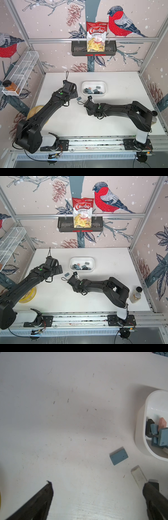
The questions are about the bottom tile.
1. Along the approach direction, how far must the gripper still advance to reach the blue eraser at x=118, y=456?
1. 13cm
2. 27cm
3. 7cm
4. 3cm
1
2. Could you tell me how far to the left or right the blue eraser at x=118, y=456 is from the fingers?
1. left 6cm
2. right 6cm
2
